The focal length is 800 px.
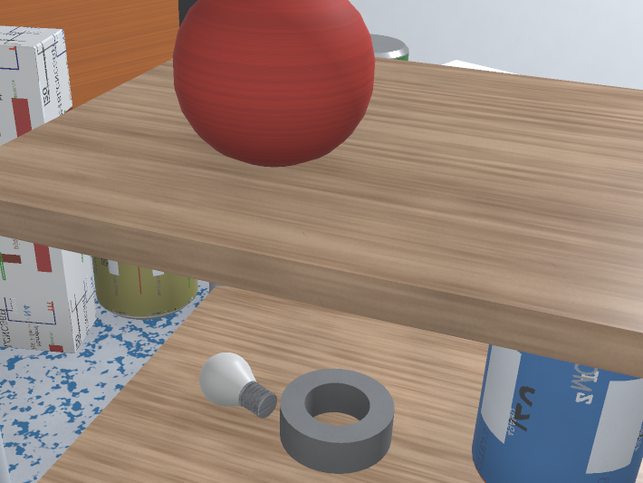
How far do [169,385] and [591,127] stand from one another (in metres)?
0.25

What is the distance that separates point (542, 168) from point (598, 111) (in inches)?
3.13

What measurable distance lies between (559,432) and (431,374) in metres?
0.12

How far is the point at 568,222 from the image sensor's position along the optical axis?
25.8 cm

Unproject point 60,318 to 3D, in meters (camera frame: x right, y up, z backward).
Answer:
(-0.150, -0.044, -0.458)

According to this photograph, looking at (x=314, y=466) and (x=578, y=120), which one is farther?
(x=314, y=466)

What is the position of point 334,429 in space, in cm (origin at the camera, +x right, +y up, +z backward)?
(0.6, -8.8, -37.3)

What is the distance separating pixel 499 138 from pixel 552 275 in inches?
4.29

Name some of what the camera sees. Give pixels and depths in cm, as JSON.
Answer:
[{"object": "bulb", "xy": [235, 385], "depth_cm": 39.7}]

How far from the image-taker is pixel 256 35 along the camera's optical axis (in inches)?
9.74

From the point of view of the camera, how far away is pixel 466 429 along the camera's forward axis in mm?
406

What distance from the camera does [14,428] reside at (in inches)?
16.23

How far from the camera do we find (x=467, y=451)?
391mm

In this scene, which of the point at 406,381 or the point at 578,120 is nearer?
the point at 578,120

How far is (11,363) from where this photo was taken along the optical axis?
459mm

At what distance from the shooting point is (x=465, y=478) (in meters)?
0.38

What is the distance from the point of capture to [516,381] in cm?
33.3
